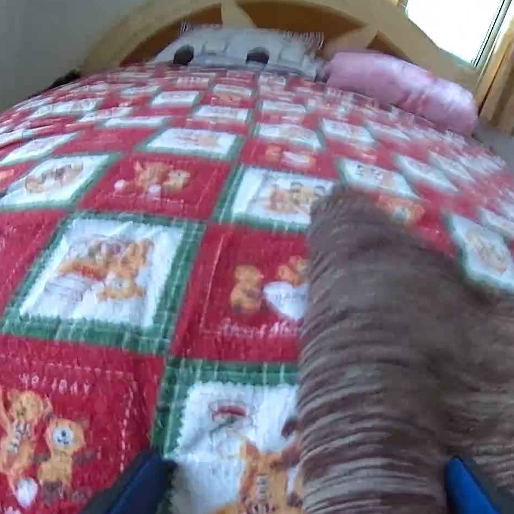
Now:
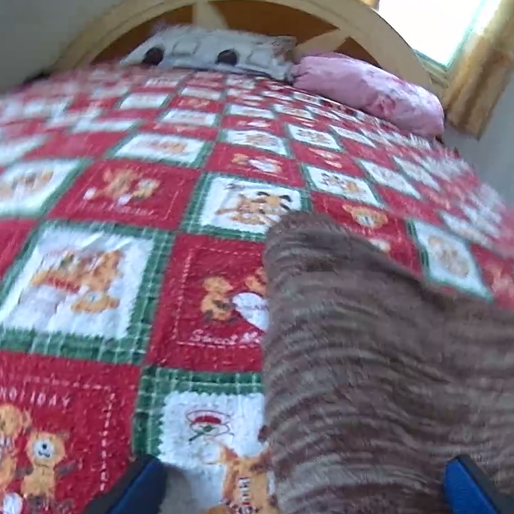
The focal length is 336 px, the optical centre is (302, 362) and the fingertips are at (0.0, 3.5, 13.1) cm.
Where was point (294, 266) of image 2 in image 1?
[345, 244]
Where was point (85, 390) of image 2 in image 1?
[107, 377]
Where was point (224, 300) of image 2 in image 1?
[255, 288]
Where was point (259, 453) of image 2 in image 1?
[281, 449]
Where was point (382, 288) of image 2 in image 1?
[428, 277]
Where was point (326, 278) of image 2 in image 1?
[377, 259]
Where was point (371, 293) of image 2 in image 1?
[419, 281]
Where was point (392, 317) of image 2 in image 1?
[435, 309]
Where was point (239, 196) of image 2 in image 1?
[273, 186]
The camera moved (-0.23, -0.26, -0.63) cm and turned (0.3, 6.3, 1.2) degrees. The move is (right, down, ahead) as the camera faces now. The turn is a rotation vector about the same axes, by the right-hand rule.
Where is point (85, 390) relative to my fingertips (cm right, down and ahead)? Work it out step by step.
Match in image 1: (107, 377)
Lens distortion: too large to triangulate
Estimated depth ≈ 11.1 cm
Right of the camera ≈ -8.5 cm
Down from the camera ≈ 1.1 cm
From the fingertips = (right, down, depth) - fingertips = (-8.5, 1.1, 11.1) - (0.0, 3.5, 13.1) = (-8.5, -2.4, -2.0) cm
Would closing now pinch that exact spot? no
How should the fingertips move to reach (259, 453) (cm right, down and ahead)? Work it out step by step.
Match in image 1: (281, 449)
Lens distortion: too large to triangulate
Estimated depth ≈ 12.3 cm
Right of the camera ≈ -1.6 cm
Down from the camera ≈ 3.5 cm
From the fingertips = (right, down, depth) - fingertips = (-1.6, 3.5, 12.3) - (0.0, 3.5, 13.1) = (-1.6, 0.0, -0.8) cm
Would closing now pinch that exact spot? yes
